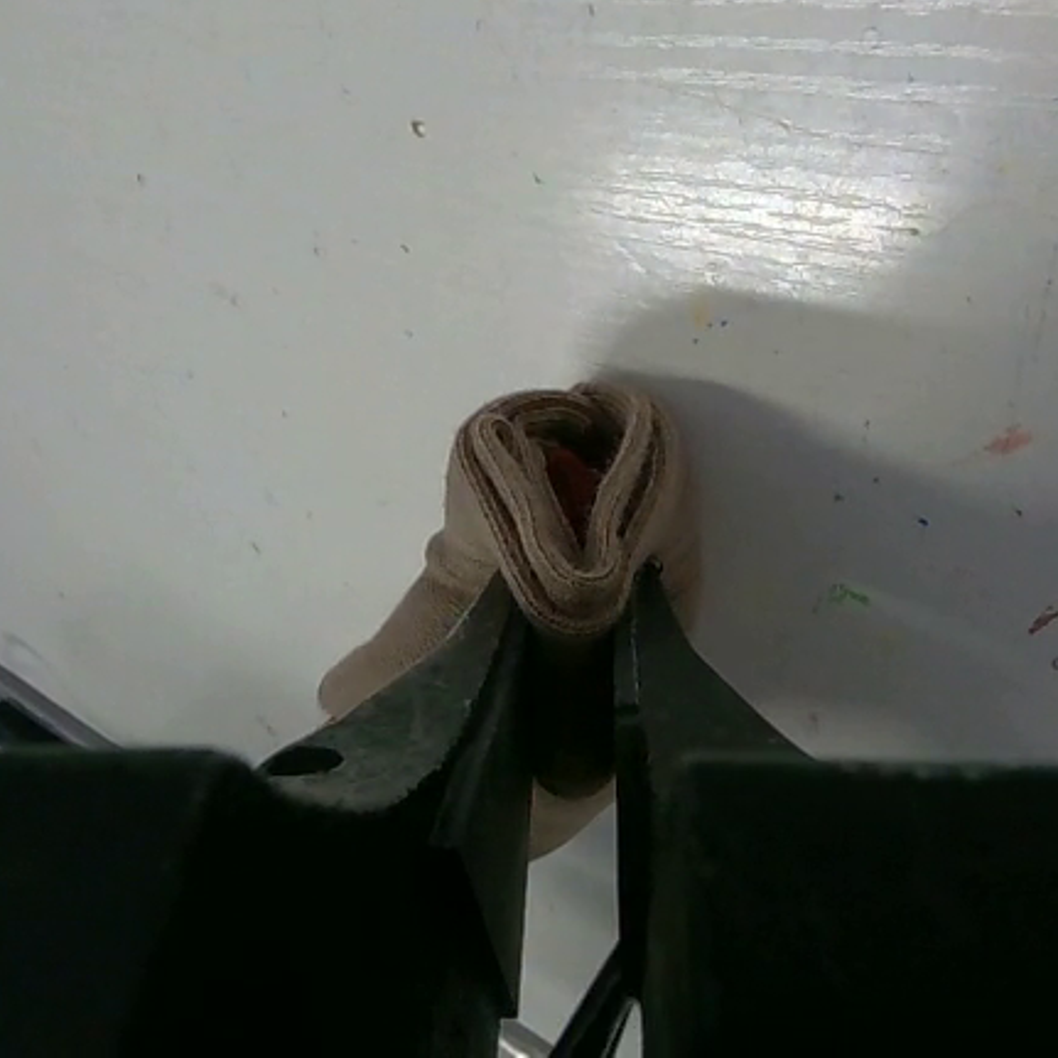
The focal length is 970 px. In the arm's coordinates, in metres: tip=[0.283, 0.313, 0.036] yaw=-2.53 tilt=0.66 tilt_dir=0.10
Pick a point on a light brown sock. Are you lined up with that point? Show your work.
Light brown sock: pixel (506, 524)
Spot straight below the gripper: (666, 508)
Gap right in the image ≈ -0.004 m
Gap up in the image ≈ 0.016 m
Image right, in the arm's axes = (cos(yaw), sin(yaw)) = (cos(-2.53), sin(-2.53)) = (-0.819, -0.574)
Image up, in the arm's axes = (-sin(yaw), cos(yaw)) = (0.574, -0.819)
Move = gap right × image right + gap up × image up = -0.004 × (-0.819, -0.574) + 0.016 × (0.574, -0.819) = (0.012, -0.011) m
New position = tip + move = (0.283, 0.313) + (0.012, -0.011) = (0.295, 0.302) m
Distance to move = √(0.012² + (-0.011)²) = 0.016 m
Lined up (within 0.02 m)? 0.016 < 0.02, so yes
